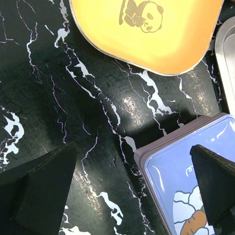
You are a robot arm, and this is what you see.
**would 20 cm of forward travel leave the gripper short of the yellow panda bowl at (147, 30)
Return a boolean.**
false

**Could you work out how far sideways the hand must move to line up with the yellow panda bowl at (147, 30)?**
right: 1.2 cm

